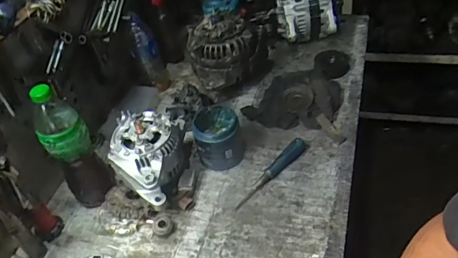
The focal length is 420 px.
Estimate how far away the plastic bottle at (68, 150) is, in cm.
74.5
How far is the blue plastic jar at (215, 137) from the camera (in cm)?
83.5
